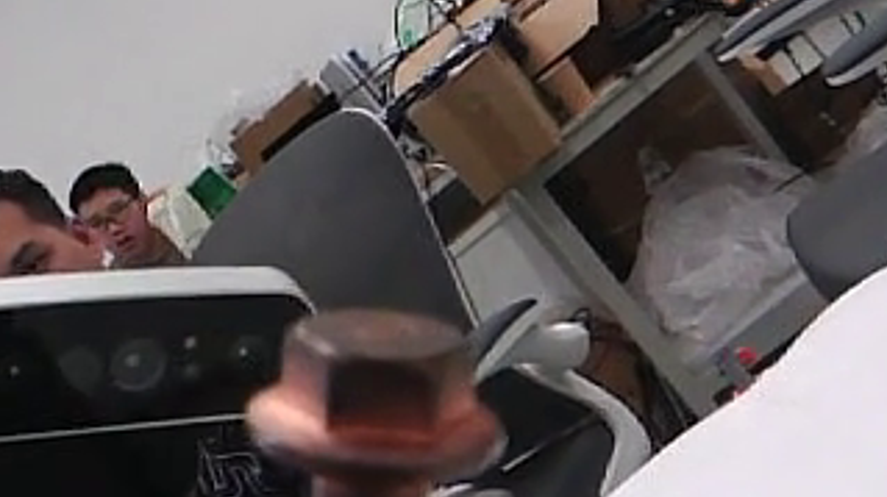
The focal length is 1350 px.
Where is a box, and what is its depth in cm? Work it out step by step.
Position in the image: (485, 118)
Edges: (449, 78), (532, 172)
Span in the image = √((532 - 449)² + (172 - 78)²) = 125 px
Physical span ≈ 18.3 cm
Depth = focal length × physical span / span in the image = 1350 × 18.3 / 125 = 197.6 cm
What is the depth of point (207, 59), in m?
3.575
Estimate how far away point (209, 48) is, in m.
3.570
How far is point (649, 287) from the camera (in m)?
2.362
